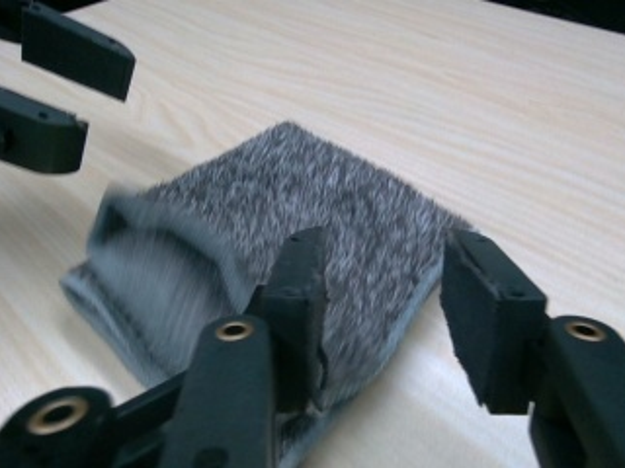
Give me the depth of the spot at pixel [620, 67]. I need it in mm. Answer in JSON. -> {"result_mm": 335}
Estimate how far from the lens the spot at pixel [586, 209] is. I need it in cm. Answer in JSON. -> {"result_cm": 23}
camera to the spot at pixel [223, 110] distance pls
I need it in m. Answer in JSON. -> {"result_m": 0.32}
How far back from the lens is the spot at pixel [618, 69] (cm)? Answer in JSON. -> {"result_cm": 33}
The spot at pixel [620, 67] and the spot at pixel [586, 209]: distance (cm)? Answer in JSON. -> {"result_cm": 20}
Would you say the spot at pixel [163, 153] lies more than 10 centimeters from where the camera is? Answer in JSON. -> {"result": true}
